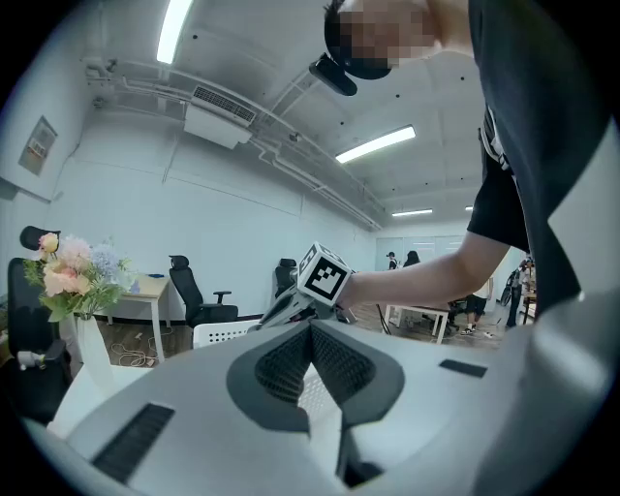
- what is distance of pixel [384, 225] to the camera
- 5.46 m.
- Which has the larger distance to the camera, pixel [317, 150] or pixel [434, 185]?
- Pixel [434, 185].
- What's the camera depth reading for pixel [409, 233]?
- 4.74 m.
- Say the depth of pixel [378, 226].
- 5.00 m.
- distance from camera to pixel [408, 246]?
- 4.70 m.
